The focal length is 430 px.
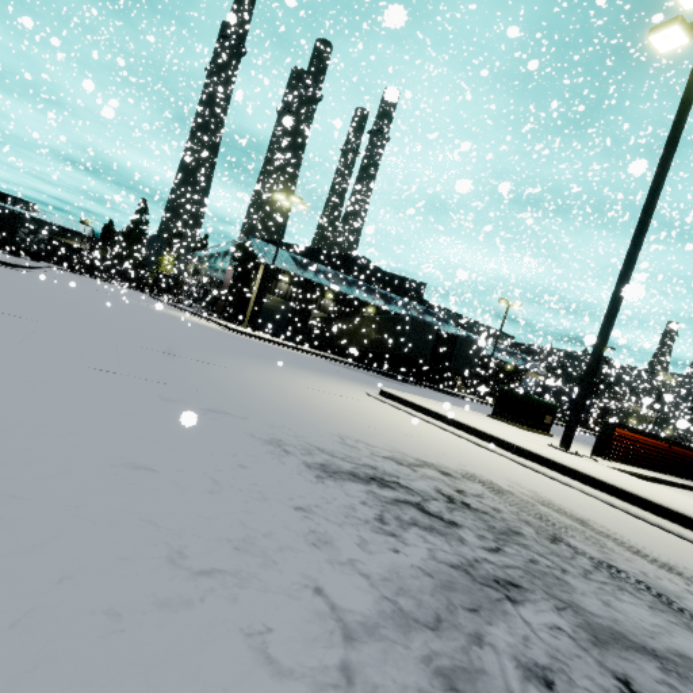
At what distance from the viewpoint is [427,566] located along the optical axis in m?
2.34

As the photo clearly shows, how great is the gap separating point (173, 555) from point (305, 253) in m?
41.9

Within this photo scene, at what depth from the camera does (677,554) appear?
4.49m

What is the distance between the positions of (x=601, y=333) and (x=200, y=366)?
8.71 m

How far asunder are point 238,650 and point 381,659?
19.9 inches

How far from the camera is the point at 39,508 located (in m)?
1.70

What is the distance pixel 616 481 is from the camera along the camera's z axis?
6.76 metres

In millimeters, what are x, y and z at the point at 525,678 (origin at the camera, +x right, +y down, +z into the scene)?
(688, 1282, 1608)

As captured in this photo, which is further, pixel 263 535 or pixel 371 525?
pixel 371 525

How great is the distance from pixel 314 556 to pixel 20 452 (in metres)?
1.63

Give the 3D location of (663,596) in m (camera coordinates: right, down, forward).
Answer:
(2.24, 1.78, 3.06)

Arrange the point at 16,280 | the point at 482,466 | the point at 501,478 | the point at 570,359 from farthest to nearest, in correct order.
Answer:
the point at 570,359 → the point at 16,280 → the point at 482,466 → the point at 501,478

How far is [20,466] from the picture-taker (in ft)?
6.60

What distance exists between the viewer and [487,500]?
423cm

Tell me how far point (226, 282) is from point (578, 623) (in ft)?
146

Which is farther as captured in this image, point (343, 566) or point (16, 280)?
point (16, 280)

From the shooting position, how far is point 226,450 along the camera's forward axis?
322 centimetres

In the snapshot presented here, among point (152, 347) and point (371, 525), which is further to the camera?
point (152, 347)

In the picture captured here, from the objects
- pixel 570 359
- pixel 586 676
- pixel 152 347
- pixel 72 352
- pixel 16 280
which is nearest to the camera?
pixel 586 676

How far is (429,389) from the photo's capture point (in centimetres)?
3356

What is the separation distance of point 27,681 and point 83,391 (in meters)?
3.04

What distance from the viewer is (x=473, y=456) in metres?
6.77

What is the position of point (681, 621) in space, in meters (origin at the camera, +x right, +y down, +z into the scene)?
(2.08, 1.72, 2.68)
